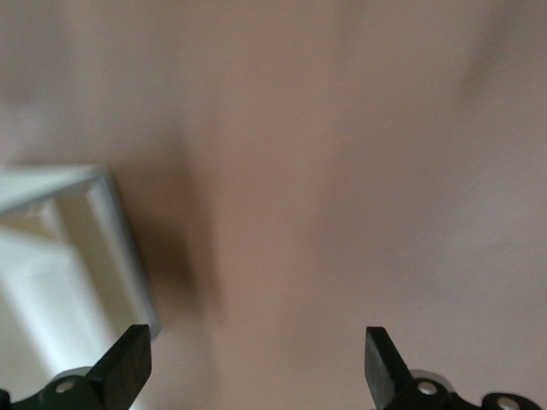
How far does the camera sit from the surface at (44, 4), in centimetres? 43.5
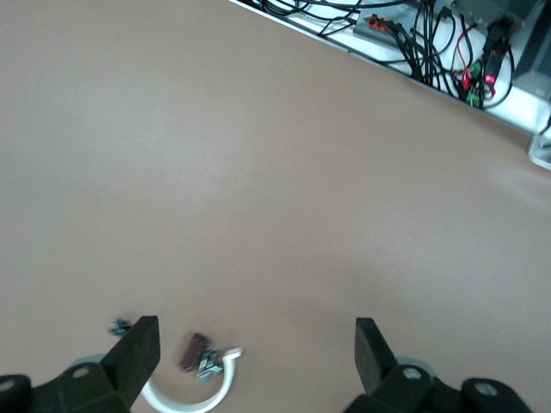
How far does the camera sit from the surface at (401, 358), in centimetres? 60.9
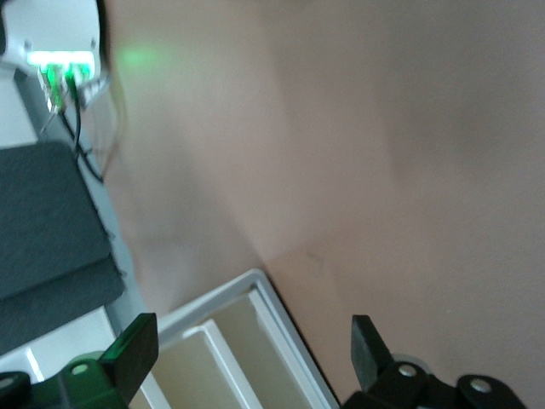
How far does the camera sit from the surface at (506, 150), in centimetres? 18.5
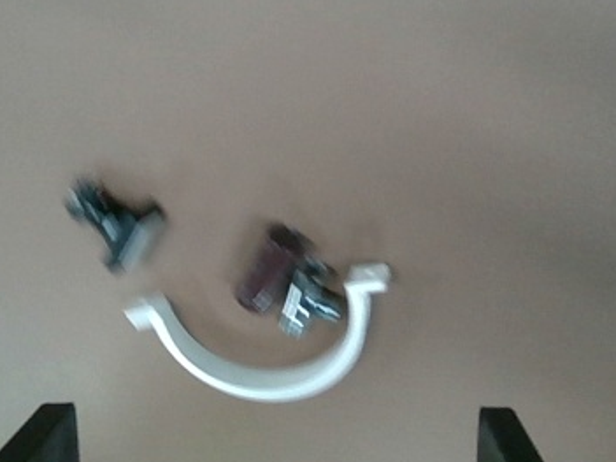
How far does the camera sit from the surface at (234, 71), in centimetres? 43.6
